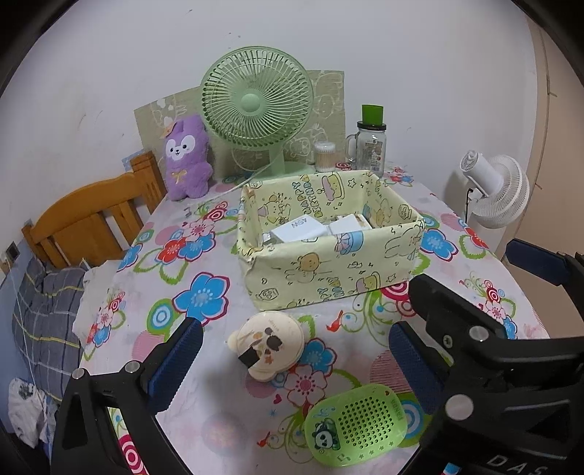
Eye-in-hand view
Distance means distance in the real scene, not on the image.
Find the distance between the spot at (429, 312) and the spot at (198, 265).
About 13.0 in.

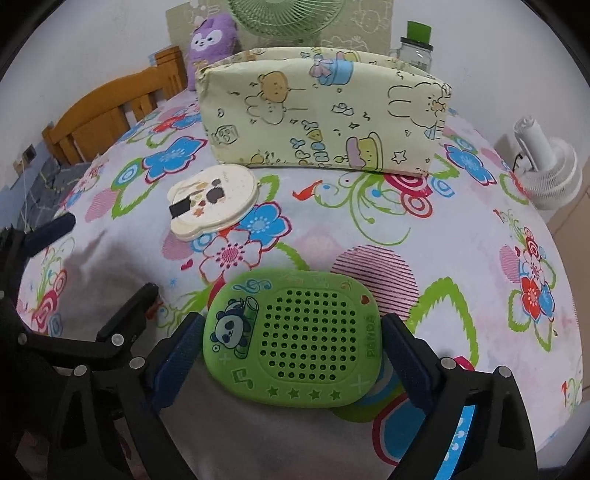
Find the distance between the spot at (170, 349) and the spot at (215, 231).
About 3.8 in.

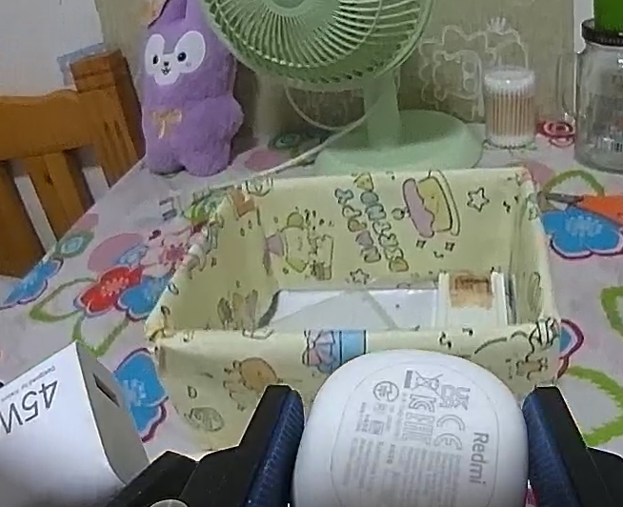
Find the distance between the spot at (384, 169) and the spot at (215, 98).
About 8.8 in.

